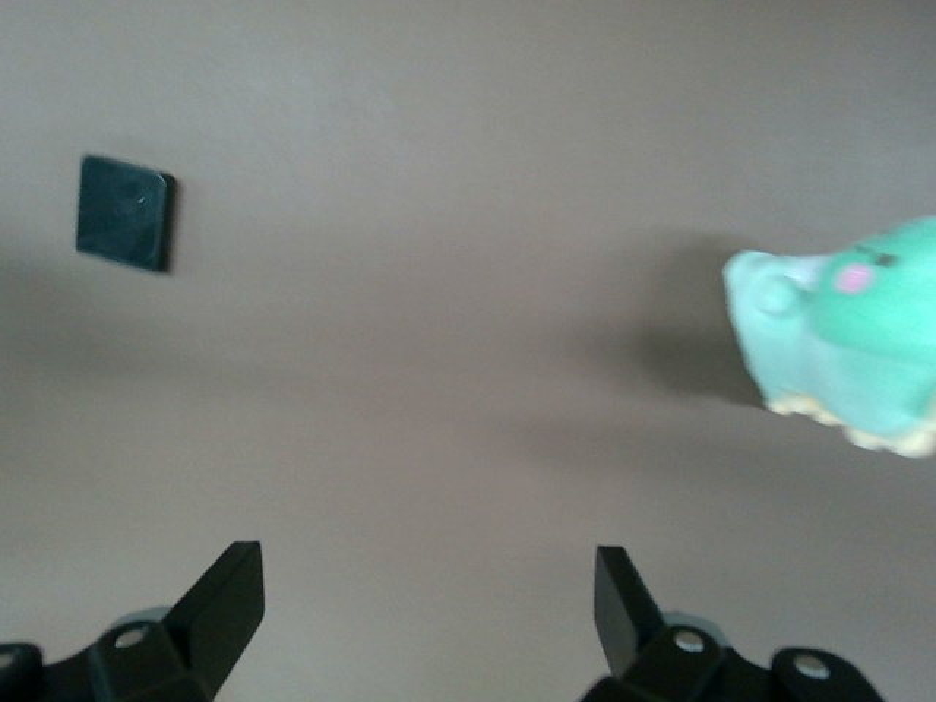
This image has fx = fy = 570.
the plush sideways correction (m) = right by 0.221
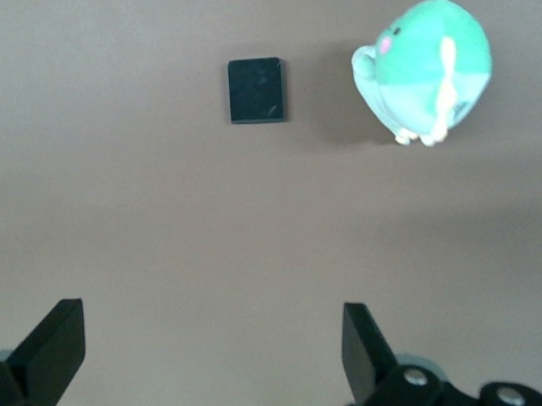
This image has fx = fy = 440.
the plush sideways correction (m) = right by 0.172
